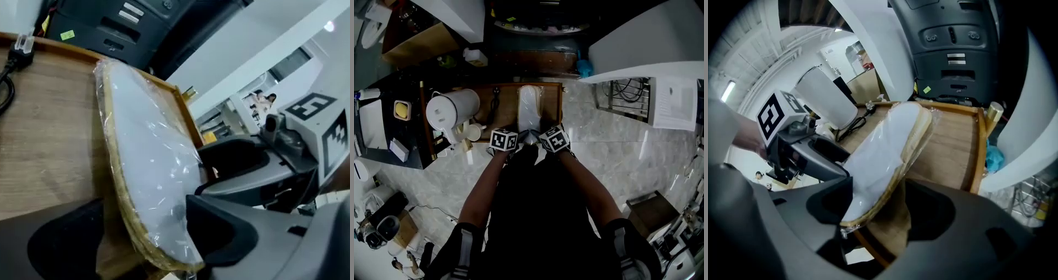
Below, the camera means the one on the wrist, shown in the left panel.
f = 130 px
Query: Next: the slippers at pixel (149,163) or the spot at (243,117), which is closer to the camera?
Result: slippers at pixel (149,163)
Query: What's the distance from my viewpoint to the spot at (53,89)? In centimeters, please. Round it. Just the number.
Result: 9
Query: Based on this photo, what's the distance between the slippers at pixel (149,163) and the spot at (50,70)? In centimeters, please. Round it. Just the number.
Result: 16
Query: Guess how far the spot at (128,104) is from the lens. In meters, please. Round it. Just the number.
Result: 0.12
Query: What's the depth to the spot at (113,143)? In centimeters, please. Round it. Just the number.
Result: 9
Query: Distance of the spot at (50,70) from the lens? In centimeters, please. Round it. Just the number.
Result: 9
